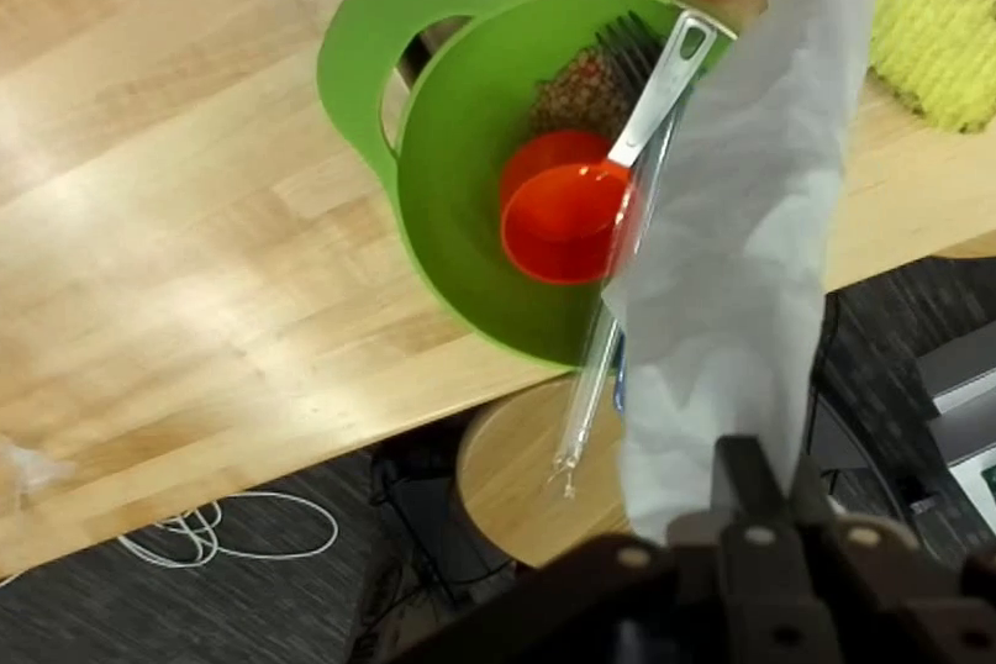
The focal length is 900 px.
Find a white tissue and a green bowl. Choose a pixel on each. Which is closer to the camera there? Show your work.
White tissue: at (718, 293), depth: about 16.9 cm
Green bowl: at (527, 31), depth: about 41.5 cm
Comparison: 16.9 < 41.5
Closer to the camera: white tissue
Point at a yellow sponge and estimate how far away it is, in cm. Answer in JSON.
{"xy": [965, 27], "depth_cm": 40.6}
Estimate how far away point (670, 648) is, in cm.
12.3
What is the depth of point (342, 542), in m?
2.274
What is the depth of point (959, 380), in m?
1.630
